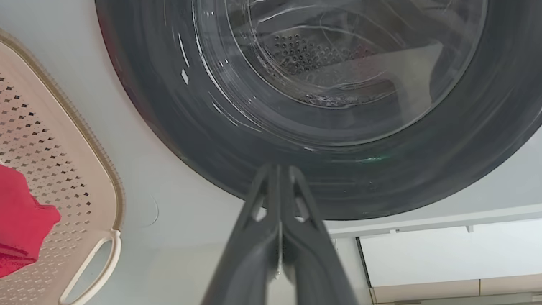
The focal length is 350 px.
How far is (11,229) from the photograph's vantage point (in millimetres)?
344

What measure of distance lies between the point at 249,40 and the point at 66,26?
200 millimetres

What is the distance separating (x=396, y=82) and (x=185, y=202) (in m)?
0.333

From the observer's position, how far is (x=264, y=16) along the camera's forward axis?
0.381 metres

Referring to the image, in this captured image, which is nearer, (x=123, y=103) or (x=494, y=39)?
(x=494, y=39)

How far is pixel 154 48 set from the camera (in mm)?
357

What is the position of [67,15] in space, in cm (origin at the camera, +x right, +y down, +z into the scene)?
(-21.9, -14.7, 37.0)

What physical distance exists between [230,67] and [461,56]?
24.8cm

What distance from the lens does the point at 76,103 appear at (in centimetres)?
43.7

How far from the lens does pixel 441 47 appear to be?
1.134 ft

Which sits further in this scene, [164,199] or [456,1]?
[164,199]

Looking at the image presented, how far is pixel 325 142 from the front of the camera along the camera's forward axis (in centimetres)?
40.9

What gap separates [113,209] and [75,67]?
172 millimetres

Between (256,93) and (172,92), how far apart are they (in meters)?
0.096

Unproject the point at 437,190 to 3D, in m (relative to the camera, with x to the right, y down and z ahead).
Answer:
(0.173, 0.041, 0.364)

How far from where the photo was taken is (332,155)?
1.339 feet

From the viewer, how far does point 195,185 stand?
1.629ft

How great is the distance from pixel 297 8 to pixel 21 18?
0.305 m

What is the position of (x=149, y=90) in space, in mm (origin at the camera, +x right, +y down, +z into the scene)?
(-129, -66, 375)

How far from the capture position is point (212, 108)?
1.320ft
